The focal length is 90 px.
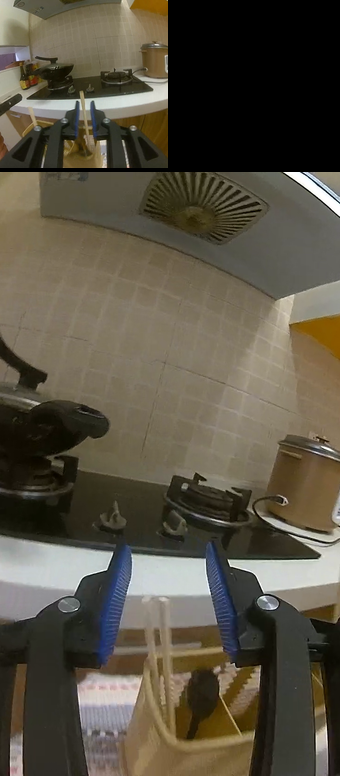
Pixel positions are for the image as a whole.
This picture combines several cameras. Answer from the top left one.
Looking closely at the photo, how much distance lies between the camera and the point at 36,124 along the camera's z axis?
0.645ft

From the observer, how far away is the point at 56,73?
53.2 centimetres

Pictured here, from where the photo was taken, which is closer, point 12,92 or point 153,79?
point 153,79

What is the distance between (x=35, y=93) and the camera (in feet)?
1.806

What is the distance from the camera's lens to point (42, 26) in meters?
0.793

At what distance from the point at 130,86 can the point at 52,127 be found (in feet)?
1.428

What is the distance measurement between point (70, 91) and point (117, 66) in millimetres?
564

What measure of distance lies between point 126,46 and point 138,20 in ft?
1.177

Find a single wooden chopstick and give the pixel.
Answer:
[83,113]

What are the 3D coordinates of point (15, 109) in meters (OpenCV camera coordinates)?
(-0.441, 0.164, 0.418)

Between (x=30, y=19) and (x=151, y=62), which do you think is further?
(x=30, y=19)

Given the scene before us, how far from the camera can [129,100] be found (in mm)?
302

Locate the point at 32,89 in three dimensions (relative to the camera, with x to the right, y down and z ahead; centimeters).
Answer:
(-48.2, 4.9, 71.8)

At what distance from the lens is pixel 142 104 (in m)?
0.254

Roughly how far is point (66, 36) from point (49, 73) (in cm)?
52.1

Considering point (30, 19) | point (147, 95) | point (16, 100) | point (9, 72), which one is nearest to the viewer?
point (16, 100)

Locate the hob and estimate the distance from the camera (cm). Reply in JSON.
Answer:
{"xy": [99, 88], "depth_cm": 45.3}

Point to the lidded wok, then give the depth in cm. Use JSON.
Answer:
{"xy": [57, 71], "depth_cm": 51.9}

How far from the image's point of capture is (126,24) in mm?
638

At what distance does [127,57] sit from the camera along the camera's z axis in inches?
29.35
